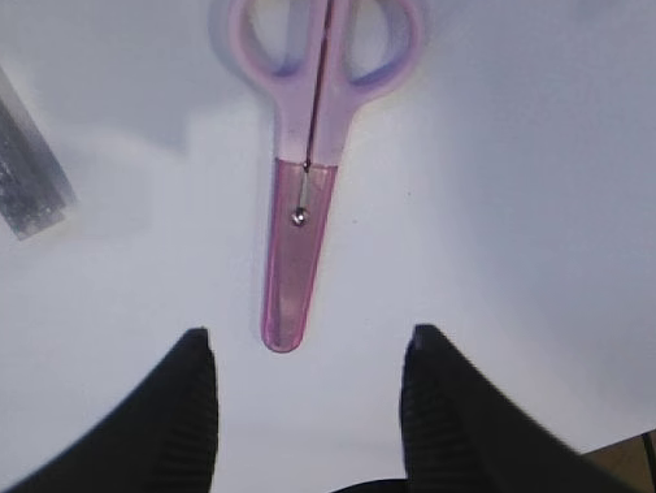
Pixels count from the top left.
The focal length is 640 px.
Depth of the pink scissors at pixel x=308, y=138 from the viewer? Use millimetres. Estimated at 181 mm.
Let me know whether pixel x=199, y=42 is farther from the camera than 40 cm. no
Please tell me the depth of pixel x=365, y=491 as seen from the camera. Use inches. I'd say 10 in.
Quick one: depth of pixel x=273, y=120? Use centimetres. 18 cm.
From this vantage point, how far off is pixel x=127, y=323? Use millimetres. Maybe 211 mm.
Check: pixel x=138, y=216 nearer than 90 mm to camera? no
